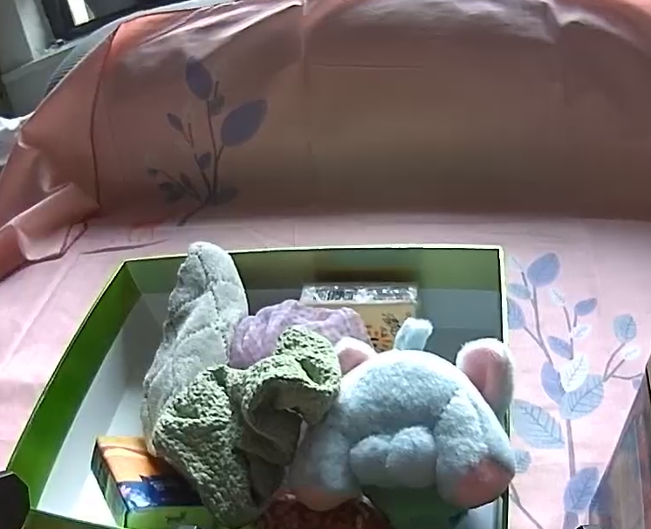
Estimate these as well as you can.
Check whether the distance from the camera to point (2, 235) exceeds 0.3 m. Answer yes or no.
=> yes
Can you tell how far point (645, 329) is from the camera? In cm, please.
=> about 33.6 cm
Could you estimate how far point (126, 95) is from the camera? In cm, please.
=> about 58.2 cm
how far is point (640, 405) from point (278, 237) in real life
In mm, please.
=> about 370 mm
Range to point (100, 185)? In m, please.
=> about 0.640 m
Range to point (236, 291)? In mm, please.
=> about 327 mm
